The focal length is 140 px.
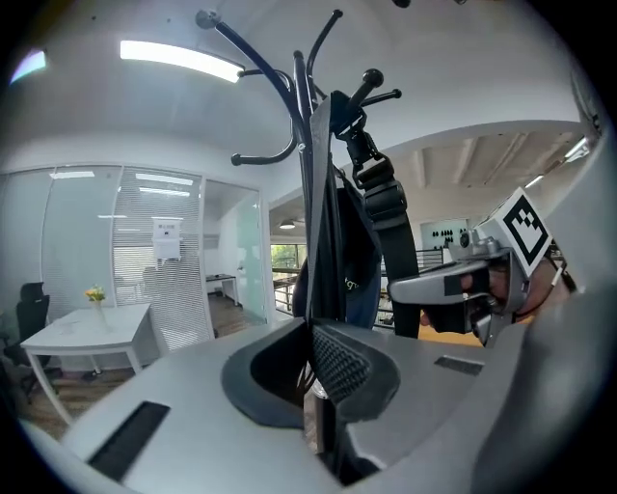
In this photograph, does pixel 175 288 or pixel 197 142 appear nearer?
pixel 175 288

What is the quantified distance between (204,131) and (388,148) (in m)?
2.63

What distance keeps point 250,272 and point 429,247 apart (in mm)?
8066

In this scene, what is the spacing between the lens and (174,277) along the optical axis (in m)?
1.40

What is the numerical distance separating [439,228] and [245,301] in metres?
8.78

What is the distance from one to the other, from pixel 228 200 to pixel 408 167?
211.87 inches

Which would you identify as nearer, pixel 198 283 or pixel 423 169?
pixel 198 283

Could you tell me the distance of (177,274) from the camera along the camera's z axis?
4.706ft

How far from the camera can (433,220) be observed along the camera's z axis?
16.896 ft

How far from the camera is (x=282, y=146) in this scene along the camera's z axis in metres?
2.44

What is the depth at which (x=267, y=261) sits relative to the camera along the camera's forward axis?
240.8cm

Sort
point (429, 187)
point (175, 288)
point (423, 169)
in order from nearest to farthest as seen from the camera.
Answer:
point (175, 288)
point (423, 169)
point (429, 187)

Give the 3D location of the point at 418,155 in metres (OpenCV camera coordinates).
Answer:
(3.397, -2.751, 3.302)

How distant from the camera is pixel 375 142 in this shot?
127.4 cm

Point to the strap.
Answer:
(386, 207)

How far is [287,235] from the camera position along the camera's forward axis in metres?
5.96

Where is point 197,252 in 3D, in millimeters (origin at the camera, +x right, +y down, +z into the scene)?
(-1418, 71, 1632)

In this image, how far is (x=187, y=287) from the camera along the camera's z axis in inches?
59.33
